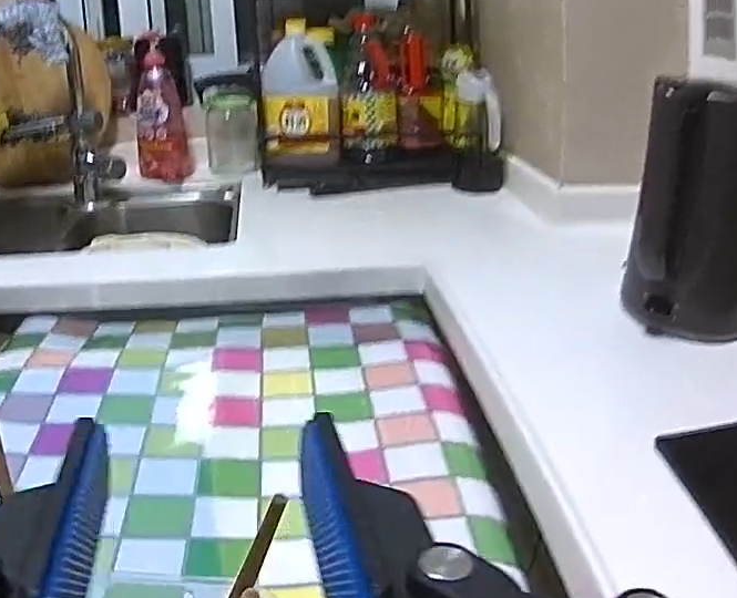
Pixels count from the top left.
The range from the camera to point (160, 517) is 47.1 cm.
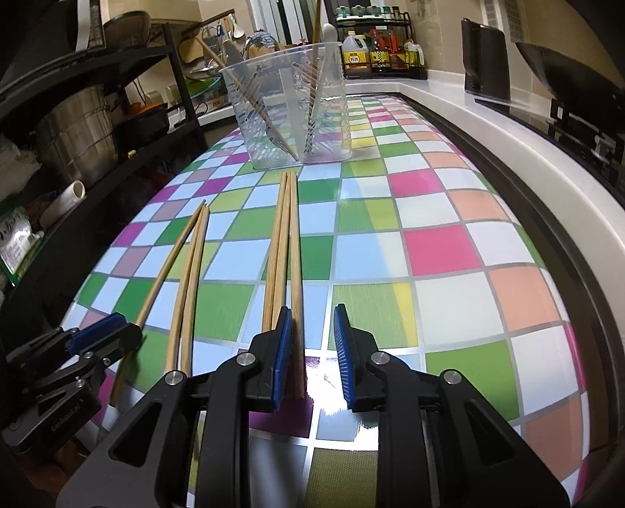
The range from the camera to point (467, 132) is 27.1 cm.
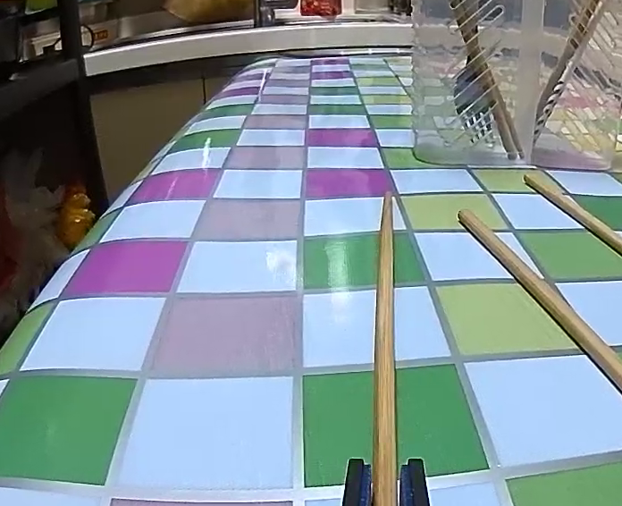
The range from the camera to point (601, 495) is 11.3 cm.
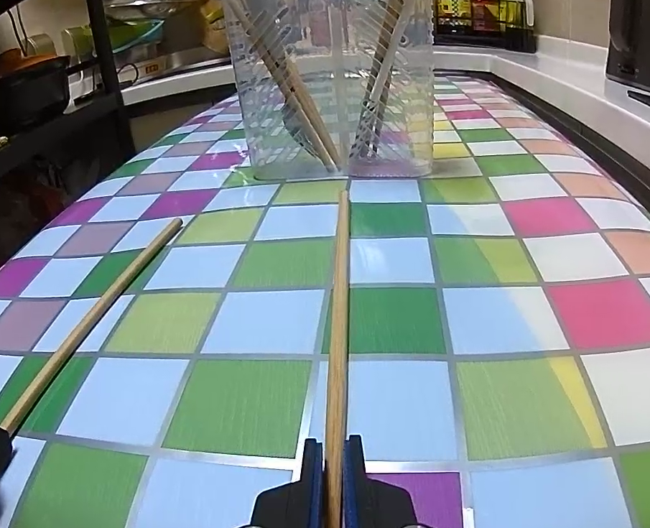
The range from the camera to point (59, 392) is 15.9 cm.
